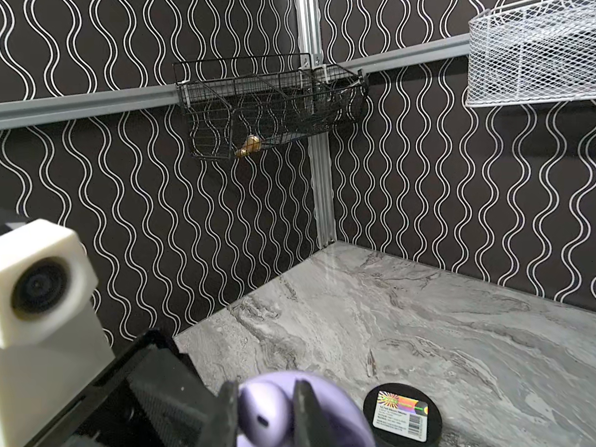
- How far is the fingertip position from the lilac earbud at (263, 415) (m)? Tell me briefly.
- My estimate: 0.016 meters.
